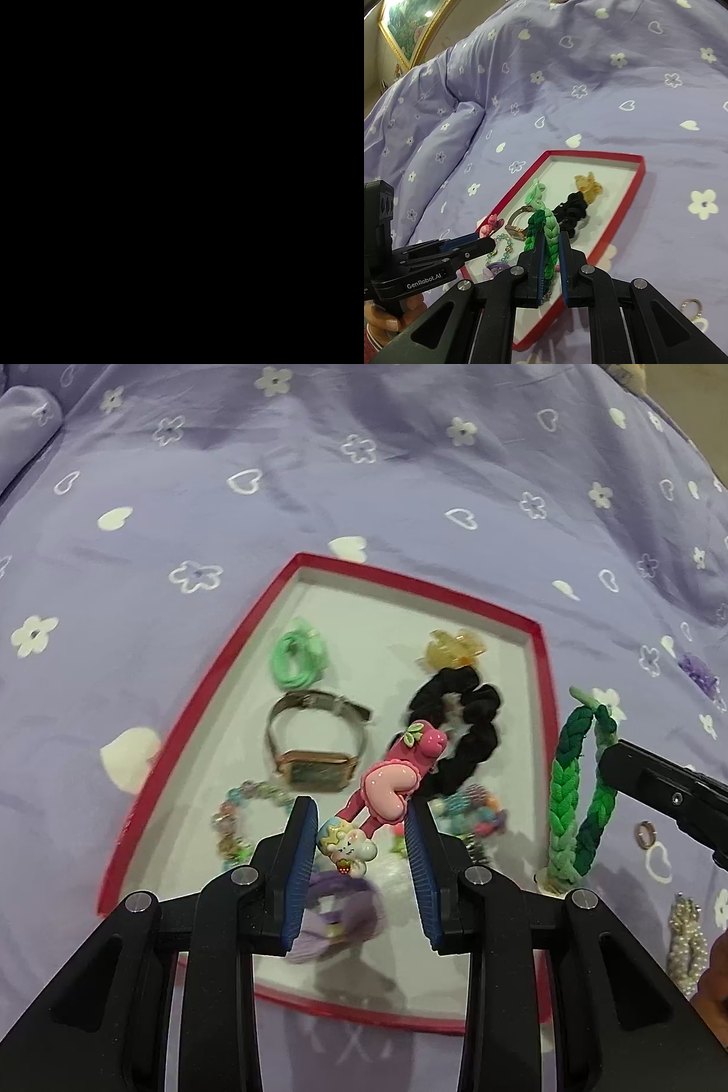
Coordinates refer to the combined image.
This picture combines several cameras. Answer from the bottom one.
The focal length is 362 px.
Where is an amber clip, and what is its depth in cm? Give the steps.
Pixel: (451, 649)
Endpoints: (424, 650), (487, 649)
Apparent span = √((487 − 424)² + (650 − 649)²) = 63 px
Actual span ≈ 4.4 cm
Distance from the camera = focal length × actual span ÷ apparent span = 362 × 4.4 ÷ 63 = 25.3 cm
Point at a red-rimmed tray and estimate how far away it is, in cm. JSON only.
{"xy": [546, 695], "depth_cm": 23.3}
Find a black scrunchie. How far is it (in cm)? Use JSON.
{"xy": [464, 728], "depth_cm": 21.8}
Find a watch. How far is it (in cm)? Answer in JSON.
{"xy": [317, 757], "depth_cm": 17.6}
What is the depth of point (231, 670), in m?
0.215
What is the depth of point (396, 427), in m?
0.332
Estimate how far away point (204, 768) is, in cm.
18.4
